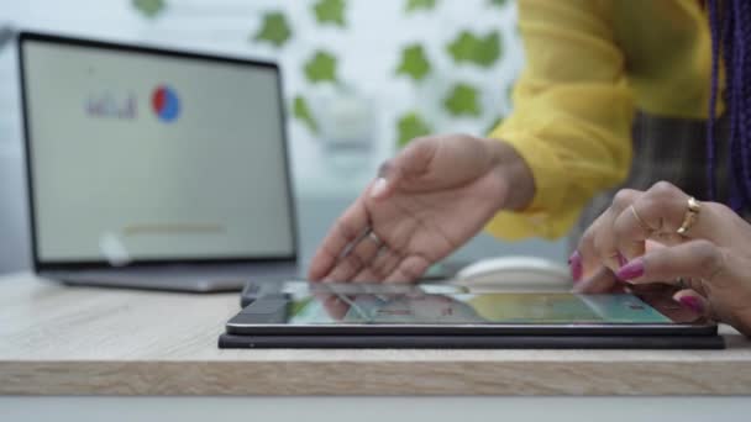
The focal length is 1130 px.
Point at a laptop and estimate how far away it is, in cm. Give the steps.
Pixel: (153, 165)
Endpoints: (22, 91), (297, 244)
Size in pixels = sqrt((297 - 22)^2 + (244 - 91)^2) = 315 px
Real size ≈ 27.1 cm
Distance from the camera = focal length * real size / size in pixels = 1130 * 27.1 / 315 = 97.2 cm
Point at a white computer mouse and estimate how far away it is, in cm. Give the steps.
Pixel: (515, 274)
Endpoints: (457, 273), (570, 275)
Size in pixels = sqrt((570 - 457)^2 + (275 - 273)^2) = 113 px
Real size ≈ 8.9 cm
Distance from the camera = focal length * real size / size in pixels = 1130 * 8.9 / 113 = 89.0 cm
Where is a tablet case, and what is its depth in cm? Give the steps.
Pixel: (474, 341)
Endpoints: (219, 341), (723, 344)
Size in pixels = sqrt((723 - 219)^2 + (344 - 341)^2) = 504 px
Real size ≈ 25.0 cm
Distance from the camera = focal length * real size / size in pixels = 1130 * 25.0 / 504 = 56.1 cm
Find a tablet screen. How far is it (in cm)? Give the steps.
Pixel: (461, 306)
Endpoints: (290, 302), (668, 321)
Size in pixels = sqrt((668 - 290)^2 + (321 - 302)^2) = 378 px
Real size ≈ 20.8 cm
Distance from the camera = focal length * real size / size in pixels = 1130 * 20.8 / 378 = 62.2 cm
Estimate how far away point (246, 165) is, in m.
1.04
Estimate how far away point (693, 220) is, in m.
0.60
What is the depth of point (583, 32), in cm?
101.4
